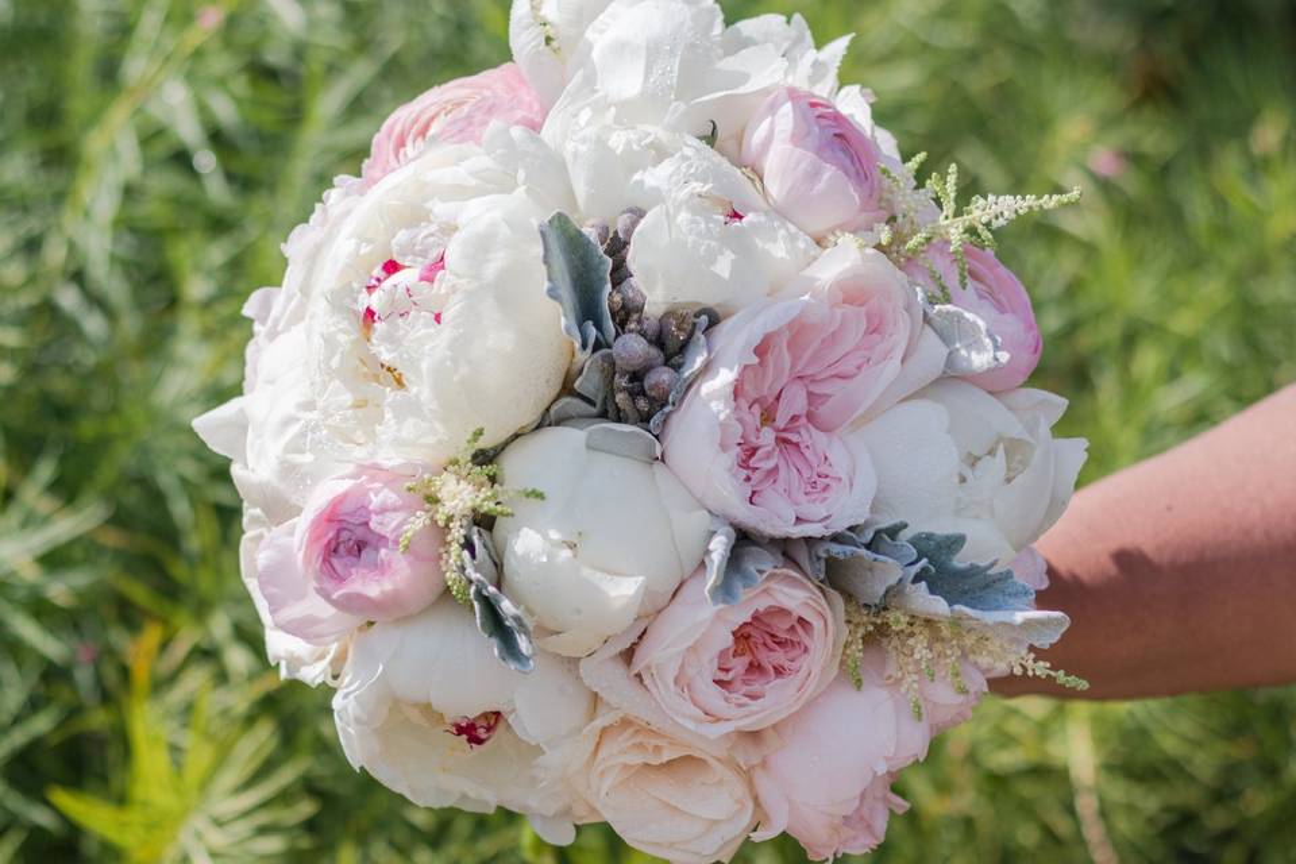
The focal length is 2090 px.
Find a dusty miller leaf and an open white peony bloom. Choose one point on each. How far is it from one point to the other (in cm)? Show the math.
Dusty miller leaf: at (578, 284), depth ≈ 64.9 cm
Open white peony bloom: at (443, 308), depth ≈ 65.5 cm
Gap across the image ≈ 4.3 cm
Depth gap = 65.5 - 64.9 = 0.6 cm
Distance = √(gap across the image² + depth gap²) = √(4.3² + 0.6²) = 4.3 cm
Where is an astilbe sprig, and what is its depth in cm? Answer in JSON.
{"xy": [936, 651], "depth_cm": 68.2}
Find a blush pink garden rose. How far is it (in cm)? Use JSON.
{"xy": [797, 398], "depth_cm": 66.4}
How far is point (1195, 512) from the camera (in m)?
0.876
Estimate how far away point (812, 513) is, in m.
0.650
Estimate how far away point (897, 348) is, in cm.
67.0
